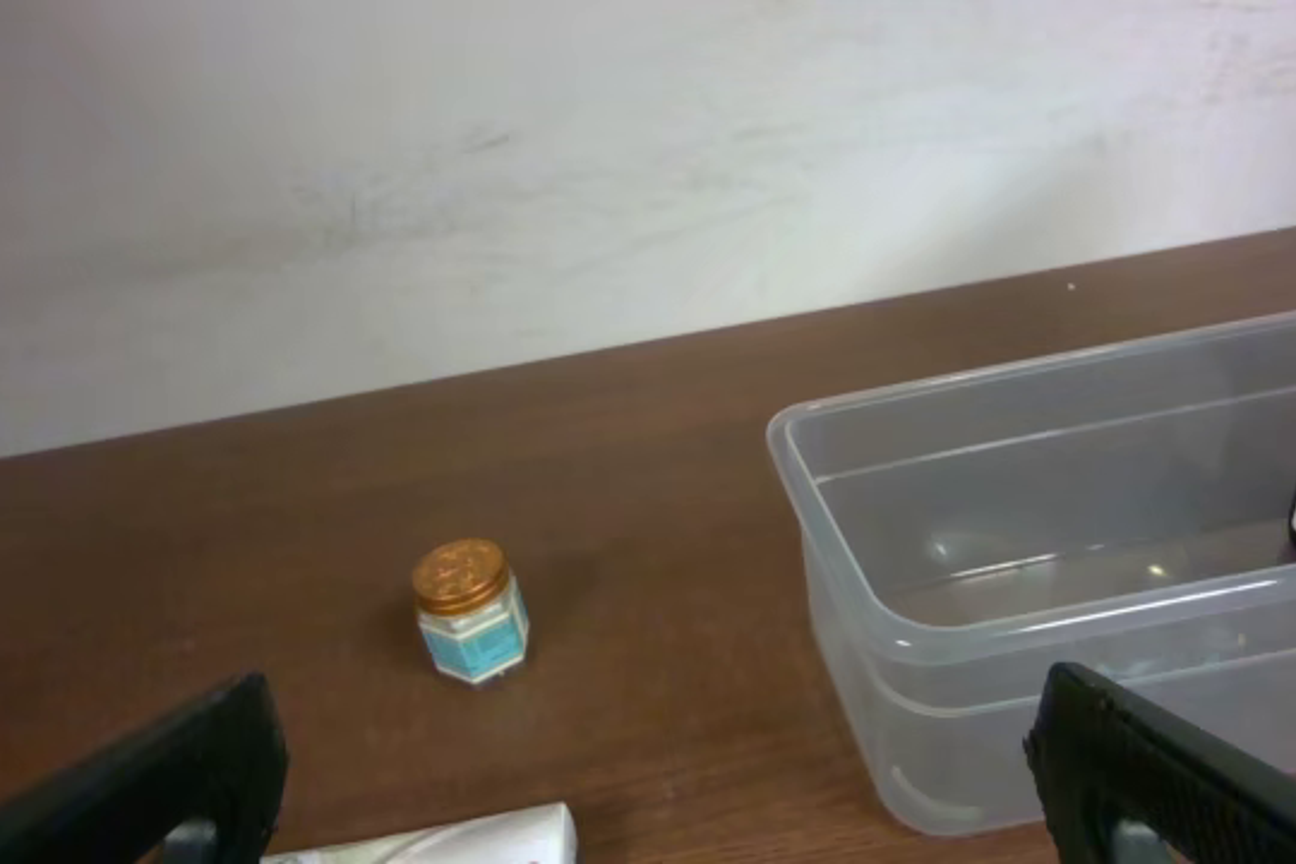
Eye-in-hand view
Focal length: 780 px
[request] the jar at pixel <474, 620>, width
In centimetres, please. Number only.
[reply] 4.2
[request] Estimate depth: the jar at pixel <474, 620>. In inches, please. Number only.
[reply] 12.4
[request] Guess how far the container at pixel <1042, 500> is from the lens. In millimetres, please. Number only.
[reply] 333
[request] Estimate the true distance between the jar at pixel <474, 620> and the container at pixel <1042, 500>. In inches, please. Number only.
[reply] 9.6
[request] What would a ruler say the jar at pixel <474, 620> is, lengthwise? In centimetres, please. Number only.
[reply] 5.9
